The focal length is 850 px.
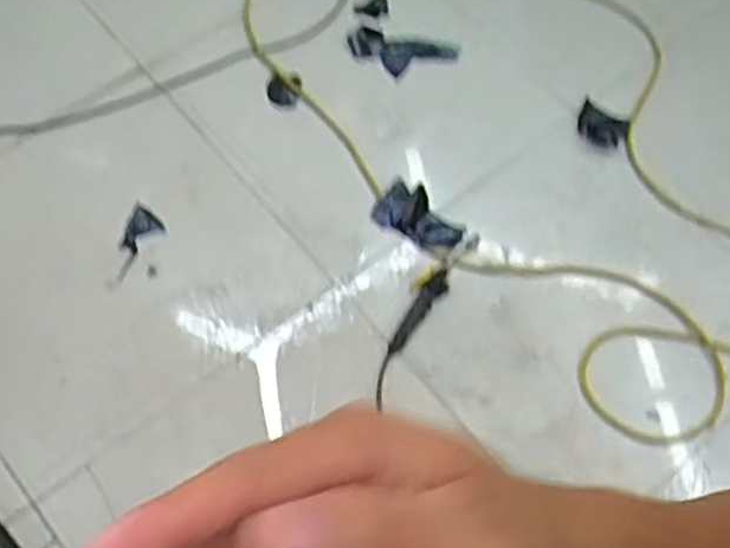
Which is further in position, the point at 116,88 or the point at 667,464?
the point at 116,88

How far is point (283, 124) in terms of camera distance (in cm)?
165.9

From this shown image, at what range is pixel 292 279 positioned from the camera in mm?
1542

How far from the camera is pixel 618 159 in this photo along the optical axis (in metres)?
1.626

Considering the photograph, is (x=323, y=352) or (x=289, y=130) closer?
(x=323, y=352)

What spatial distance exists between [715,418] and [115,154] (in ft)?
3.863

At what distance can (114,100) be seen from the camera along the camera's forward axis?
171.3cm

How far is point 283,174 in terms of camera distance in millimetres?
1619

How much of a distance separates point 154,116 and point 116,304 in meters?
0.385

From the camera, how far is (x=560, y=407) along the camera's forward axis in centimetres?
142.8

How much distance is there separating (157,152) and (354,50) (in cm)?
45.0

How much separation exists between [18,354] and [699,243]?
1223mm

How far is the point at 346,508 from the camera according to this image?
19.9cm

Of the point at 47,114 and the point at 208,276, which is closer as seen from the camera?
the point at 208,276

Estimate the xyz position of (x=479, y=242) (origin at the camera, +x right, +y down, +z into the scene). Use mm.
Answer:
(213, -59, 1586)

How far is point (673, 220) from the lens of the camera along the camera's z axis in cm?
159.7

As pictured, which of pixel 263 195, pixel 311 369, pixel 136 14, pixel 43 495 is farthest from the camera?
pixel 136 14

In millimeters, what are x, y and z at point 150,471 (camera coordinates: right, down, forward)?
(-342, 316, 1358)

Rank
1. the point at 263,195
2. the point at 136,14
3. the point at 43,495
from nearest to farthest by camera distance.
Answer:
the point at 43,495 < the point at 263,195 < the point at 136,14

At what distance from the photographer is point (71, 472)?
1332 mm

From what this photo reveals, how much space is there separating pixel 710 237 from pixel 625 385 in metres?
0.350

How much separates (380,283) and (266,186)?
0.953 feet

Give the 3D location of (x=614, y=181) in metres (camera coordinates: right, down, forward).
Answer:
(0.466, -0.172, 1.601)
